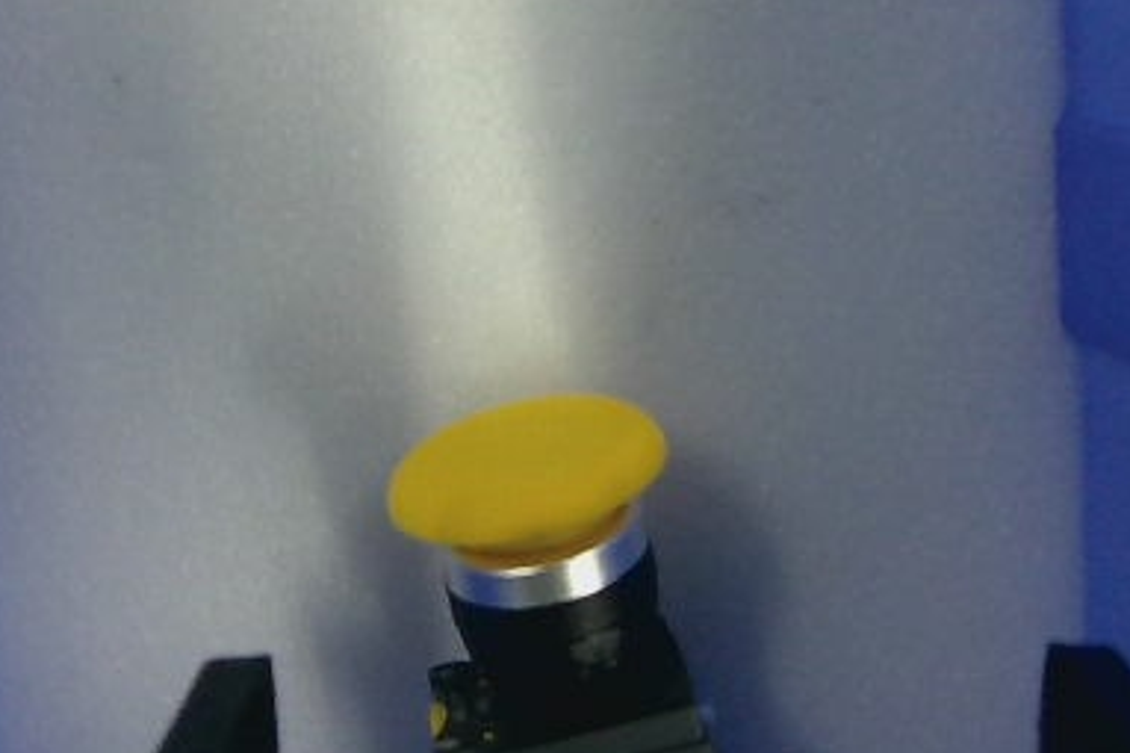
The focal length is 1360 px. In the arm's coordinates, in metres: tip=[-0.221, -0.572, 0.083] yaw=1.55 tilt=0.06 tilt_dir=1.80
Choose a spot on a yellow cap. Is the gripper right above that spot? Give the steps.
Yellow cap: pixel (523, 482)
Where the gripper would land: (630, 621)
Error right in the image ≈ -0.014 m
Error up in the image ≈ 0.019 m
Image right, in the arm's axes = (cos(yaw), sin(yaw)) = (cos(1.55), sin(1.55)) = (0.021, 1.000)
Image up, in the arm's axes = (-sin(yaw), cos(yaw)) = (-1.000, 0.021)
Move = error right × image right + error up × image up = -0.014 × (0.021, 1.000) + 0.019 × (-1.000, 0.021) = (-0.019, -0.014) m
New position = tip + move = (-0.221, -0.572) + (-0.019, -0.014) = (-0.240, -0.586) m
Distance to move = √((-0.019)² + (-0.014)²) = 0.024 m
Lined up (within 0.02 m)? 0.024 ≥ 0.02, so no
